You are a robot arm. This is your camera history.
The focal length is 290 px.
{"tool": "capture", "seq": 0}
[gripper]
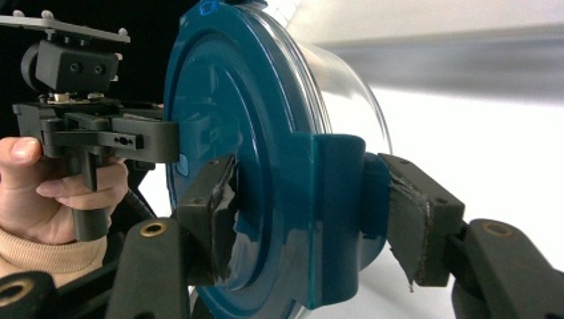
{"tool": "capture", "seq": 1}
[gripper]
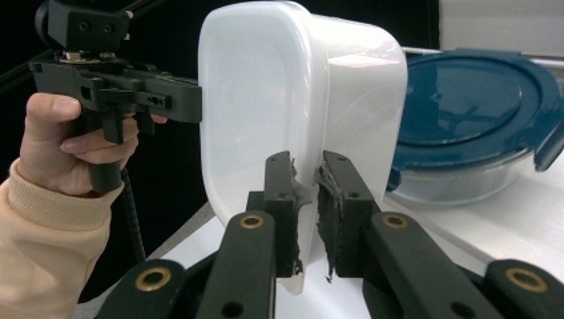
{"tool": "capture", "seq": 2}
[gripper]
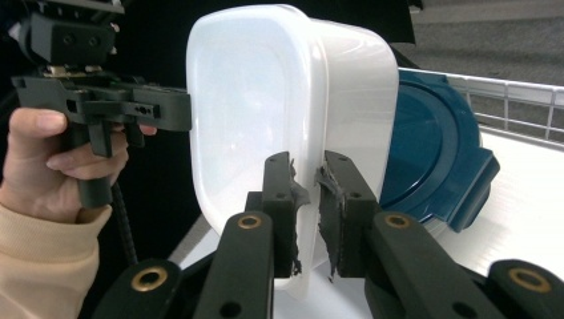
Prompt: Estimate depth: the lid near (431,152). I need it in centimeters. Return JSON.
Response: {"answer_cm": 18.2}

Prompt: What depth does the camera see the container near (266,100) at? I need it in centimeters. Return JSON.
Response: {"answer_cm": 13.2}

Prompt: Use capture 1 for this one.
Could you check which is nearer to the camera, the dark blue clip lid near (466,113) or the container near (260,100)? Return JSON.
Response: {"answer": "container"}

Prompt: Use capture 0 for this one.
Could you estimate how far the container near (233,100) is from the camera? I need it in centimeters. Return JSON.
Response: {"answer_cm": 10.2}

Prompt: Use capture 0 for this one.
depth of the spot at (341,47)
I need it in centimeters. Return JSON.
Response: {"answer_cm": 31.0}

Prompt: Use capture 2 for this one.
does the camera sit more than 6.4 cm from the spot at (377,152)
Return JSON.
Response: {"answer": true}

